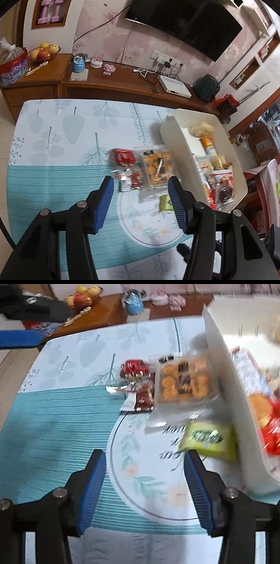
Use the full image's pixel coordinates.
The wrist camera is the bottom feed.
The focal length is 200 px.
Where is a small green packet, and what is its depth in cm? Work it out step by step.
Pixel: (209, 437)
Opposite edges: (207, 457), (214, 423)
Span in pixels = sqrt((214 - 207)**2 + (457 - 423)**2) = 35 px
Physical span ~ 4.3 cm
Depth = focal length * physical span / span in pixels = 200 * 4.3 / 35 = 24.6 cm
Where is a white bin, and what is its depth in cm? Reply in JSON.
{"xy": [229, 380], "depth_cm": 22.7}
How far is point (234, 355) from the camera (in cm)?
24.5
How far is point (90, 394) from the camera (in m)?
0.34
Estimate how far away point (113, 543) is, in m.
0.20
